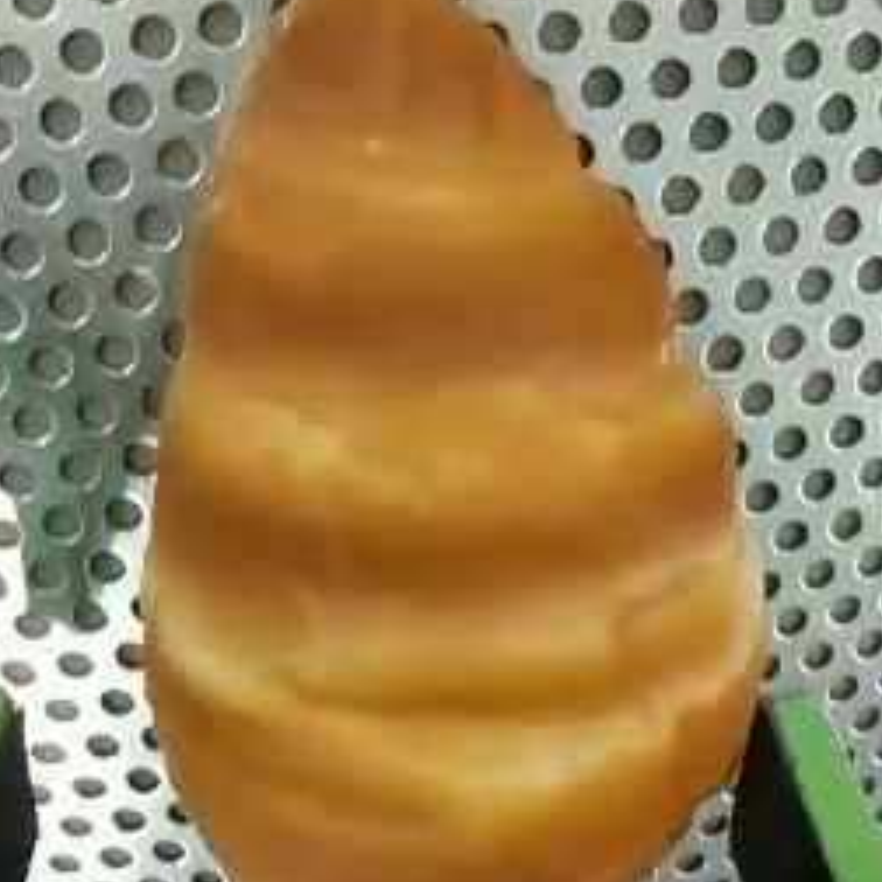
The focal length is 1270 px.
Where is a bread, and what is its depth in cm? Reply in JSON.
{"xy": [456, 589], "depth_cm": 11.3}
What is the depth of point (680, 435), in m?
0.121
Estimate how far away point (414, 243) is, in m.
0.111
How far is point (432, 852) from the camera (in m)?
0.119
